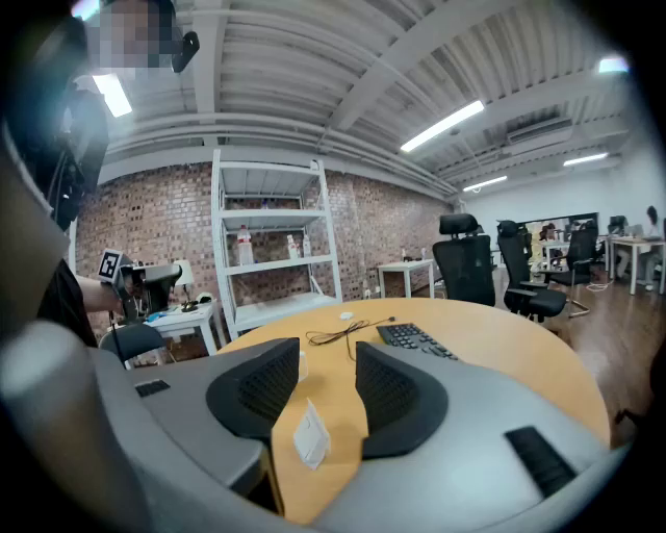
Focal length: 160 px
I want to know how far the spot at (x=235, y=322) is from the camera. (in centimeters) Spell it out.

One hundred five centimetres.

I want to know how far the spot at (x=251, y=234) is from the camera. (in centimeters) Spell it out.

One hundred fifty-nine centimetres.

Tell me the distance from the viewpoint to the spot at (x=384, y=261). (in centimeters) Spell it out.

Two hundred forty-eight centimetres.

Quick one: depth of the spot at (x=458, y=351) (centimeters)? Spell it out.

Twenty-eight centimetres.

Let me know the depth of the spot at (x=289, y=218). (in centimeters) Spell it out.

One hundred twenty-nine centimetres.

